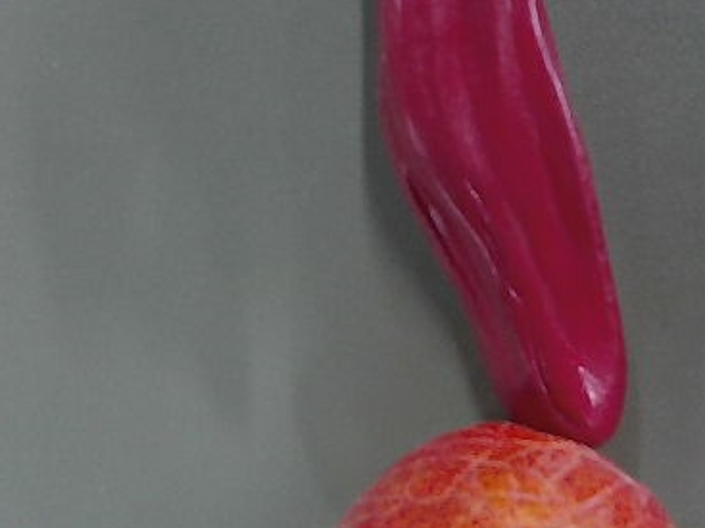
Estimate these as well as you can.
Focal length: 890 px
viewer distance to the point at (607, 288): 17.7 centimeters
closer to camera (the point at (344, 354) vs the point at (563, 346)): the point at (563, 346)
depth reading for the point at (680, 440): 19.9 centimeters
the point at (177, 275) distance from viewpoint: 22.1 centimeters
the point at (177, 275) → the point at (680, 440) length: 12.5 centimeters
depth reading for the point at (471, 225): 17.0 centimeters
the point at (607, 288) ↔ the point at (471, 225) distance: 3.2 centimeters
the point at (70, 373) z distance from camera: 23.2 centimeters
